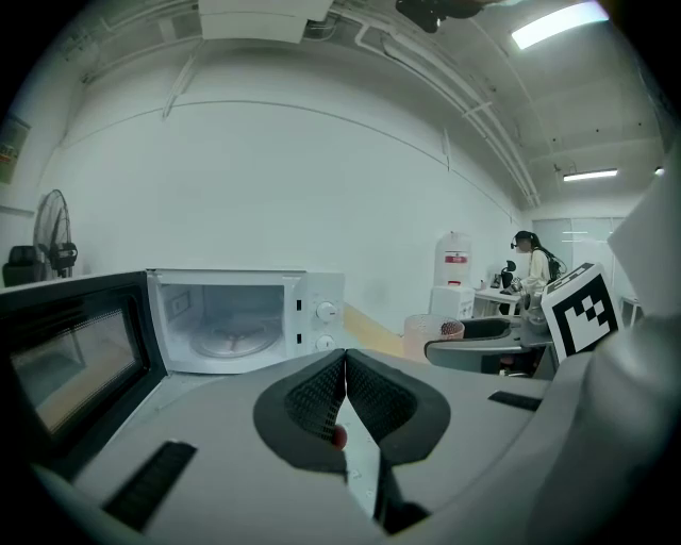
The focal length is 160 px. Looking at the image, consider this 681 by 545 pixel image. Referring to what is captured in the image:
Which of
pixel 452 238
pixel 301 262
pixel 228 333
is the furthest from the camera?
pixel 452 238

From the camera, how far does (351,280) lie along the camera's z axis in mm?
1070

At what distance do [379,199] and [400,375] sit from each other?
122.1 cm

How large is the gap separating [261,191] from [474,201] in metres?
2.40

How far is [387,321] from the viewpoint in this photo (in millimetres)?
1211

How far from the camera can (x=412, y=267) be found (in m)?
1.27

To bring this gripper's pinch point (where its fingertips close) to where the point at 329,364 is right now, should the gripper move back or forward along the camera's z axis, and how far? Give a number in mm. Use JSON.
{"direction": "back", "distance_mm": 24}

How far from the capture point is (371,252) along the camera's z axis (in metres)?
1.11

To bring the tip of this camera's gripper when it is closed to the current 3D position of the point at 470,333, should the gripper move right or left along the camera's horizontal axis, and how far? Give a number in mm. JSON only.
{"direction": "right", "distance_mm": 172}

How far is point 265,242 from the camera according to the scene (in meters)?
0.86

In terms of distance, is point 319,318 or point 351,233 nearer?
point 319,318

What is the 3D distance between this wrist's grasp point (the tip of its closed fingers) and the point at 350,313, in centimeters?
73.6

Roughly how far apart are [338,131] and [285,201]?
694 mm

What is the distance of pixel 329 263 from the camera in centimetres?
100.5

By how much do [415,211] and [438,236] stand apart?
0.37 metres

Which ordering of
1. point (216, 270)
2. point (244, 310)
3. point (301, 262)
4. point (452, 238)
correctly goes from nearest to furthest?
point (216, 270) < point (244, 310) < point (301, 262) < point (452, 238)

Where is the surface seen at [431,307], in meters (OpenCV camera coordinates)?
(0.839, 0.335, 1.369)

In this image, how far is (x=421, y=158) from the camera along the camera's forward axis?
1.27 meters

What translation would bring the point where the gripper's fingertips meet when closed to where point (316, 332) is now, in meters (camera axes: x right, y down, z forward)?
(-0.059, 0.073, 0.206)

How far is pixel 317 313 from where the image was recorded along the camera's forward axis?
0.31 metres

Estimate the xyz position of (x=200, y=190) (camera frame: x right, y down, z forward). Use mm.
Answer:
(-808, -468, 687)

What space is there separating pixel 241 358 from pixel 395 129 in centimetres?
185.9

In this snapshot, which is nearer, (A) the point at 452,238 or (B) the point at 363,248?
(B) the point at 363,248

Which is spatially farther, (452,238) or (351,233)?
(452,238)

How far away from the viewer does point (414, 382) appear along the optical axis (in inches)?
2.42

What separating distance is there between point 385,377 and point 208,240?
3.415ft

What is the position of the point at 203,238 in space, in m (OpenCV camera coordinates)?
(-0.768, -0.181, 0.727)
